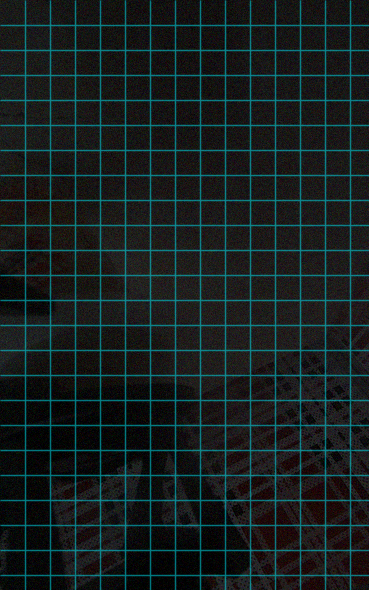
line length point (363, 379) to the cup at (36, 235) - 81 centimeters.
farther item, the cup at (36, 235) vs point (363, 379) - Point (363, 379).
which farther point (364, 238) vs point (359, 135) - Point (364, 238).
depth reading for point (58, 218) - 19 centimeters.
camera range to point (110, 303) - 12 centimeters.
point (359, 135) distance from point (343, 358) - 60 centimeters.
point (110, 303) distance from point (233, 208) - 25 centimeters.
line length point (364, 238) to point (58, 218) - 46 centimeters.
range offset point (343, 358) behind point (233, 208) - 43 centimeters.
